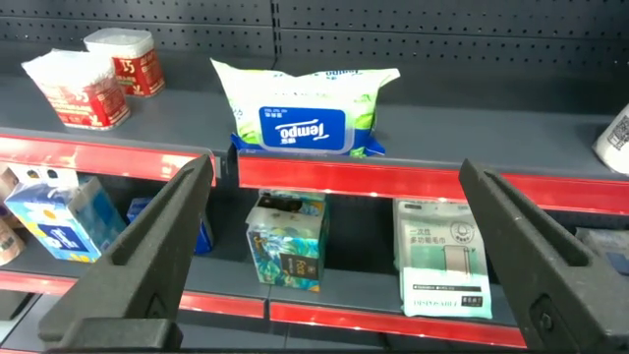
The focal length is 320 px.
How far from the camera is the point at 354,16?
0.562 meters

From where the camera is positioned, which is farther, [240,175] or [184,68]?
[184,68]

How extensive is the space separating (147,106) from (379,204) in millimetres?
611

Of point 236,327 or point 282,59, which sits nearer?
point 282,59

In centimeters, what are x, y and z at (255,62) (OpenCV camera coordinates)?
(-10.9, -22.5, 60.6)

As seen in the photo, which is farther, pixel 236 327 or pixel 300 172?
pixel 236 327

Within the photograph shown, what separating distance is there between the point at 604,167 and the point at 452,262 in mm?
336

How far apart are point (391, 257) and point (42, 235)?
0.780 metres

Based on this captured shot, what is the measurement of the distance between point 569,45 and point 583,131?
20.3 centimetres

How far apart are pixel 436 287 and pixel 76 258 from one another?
797 millimetres

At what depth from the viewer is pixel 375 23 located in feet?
1.855

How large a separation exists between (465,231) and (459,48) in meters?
0.368

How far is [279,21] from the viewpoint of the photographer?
0.581 m

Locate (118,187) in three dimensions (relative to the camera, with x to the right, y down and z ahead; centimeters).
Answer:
(-53.7, 1.0, 89.6)

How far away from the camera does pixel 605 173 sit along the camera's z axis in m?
0.384

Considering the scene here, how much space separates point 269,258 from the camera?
0.625 m

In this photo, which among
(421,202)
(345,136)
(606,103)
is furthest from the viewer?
(421,202)

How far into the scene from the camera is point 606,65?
0.566 metres

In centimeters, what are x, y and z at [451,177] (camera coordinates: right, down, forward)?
(16.5, -0.7, 38.8)

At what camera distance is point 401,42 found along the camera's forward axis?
1.907 ft

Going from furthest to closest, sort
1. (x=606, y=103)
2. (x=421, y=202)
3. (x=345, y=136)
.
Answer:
(x=421, y=202), (x=606, y=103), (x=345, y=136)

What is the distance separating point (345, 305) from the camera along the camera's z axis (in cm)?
67.2

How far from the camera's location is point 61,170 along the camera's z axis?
65.4 cm
